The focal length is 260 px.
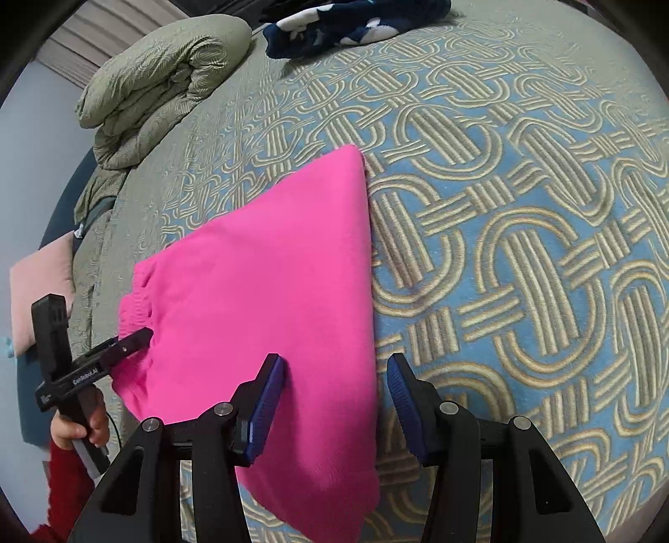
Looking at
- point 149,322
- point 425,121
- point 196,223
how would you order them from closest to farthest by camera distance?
1. point 425,121
2. point 149,322
3. point 196,223

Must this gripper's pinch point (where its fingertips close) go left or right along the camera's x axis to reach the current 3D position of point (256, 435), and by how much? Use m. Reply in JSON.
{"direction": "left", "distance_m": 0.027}

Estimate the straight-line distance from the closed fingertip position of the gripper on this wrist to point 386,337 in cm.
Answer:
2.9

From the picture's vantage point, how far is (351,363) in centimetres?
12.5

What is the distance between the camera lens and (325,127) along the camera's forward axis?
0.225 m

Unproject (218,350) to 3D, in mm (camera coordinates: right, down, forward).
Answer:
(-84, 42, 168)

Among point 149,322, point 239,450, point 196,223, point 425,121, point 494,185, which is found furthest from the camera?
point 196,223

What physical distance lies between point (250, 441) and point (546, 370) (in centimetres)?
12.9

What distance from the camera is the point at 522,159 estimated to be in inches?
4.84

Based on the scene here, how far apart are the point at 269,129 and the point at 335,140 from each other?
0.407ft

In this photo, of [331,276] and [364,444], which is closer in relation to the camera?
[364,444]

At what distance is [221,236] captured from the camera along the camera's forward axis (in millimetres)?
201

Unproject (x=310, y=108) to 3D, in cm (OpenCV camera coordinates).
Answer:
(-3.1, -21.6, 24.7)

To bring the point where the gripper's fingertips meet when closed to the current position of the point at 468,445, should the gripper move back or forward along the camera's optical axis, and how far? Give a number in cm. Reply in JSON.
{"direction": "back", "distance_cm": 7.4}

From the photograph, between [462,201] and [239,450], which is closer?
[239,450]

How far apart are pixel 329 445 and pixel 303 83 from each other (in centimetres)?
40.5

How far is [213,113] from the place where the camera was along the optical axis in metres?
0.413

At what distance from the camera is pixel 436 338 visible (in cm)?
12.2

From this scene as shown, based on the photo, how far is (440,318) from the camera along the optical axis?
12.4 centimetres

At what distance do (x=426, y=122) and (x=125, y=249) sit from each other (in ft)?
2.150

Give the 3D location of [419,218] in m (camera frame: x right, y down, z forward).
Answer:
(0.050, -0.045, 0.147)

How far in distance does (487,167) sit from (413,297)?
0.104 m

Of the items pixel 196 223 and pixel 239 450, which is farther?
pixel 196 223

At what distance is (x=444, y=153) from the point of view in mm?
155

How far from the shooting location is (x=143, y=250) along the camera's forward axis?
15.45 inches

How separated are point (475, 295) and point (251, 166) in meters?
0.271

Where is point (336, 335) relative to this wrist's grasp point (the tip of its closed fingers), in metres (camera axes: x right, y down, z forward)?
(-0.001, -0.014, 0.003)
